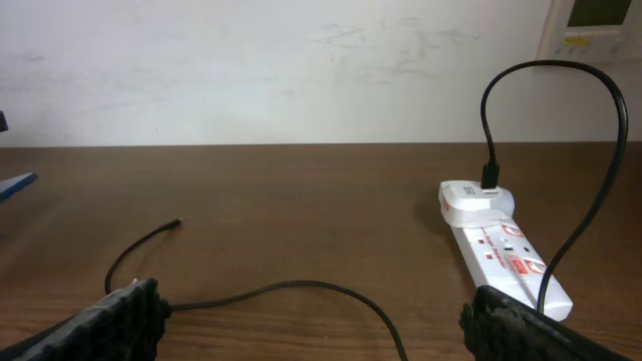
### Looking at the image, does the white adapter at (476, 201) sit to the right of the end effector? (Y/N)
Y

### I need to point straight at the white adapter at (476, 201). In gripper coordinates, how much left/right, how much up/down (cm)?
Right 16.6 centimeters, down 9.2 centimeters

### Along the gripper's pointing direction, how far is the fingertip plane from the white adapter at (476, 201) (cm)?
Around 23.2 centimeters

